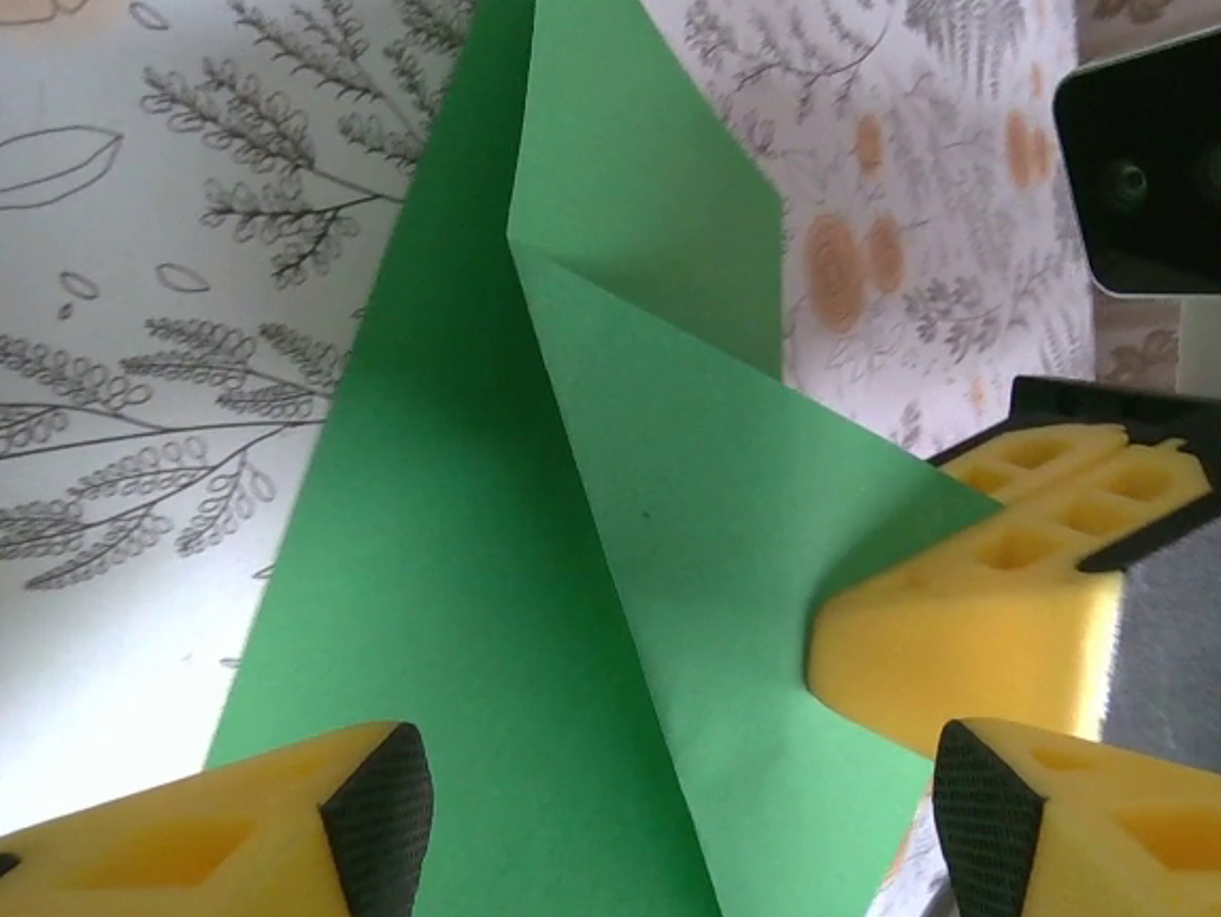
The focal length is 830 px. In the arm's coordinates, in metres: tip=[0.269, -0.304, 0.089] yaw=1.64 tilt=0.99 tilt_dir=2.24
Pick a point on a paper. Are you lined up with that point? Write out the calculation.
Paper: at (620, 581)
Going straight down, the gripper lands at: (345, 672)
Error right in the image ≈ 0.006 m
Error up in the image ≈ 0.019 m
Image right, in the arm's axes = (cos(yaw), sin(yaw)) = (cos(1.64), sin(1.64)) = (-0.069, 0.998)
Image up, in the arm's axes = (-sin(yaw), cos(yaw)) = (-0.998, -0.069)
Move = error right * image right + error up * image up = 0.006 * (-0.069, 0.998) + 0.019 * (-0.998, -0.069) = (-0.019, 0.005) m
Goal = tip + move = (0.269, -0.304) + (-0.019, 0.005) = (0.250, -0.299) m
Distance to move = sqrt((-0.019)^2 + 0.005^2) = 0.01965 m
Lined up (within 0.02 m)? 0.01965 < 0.02, so yes
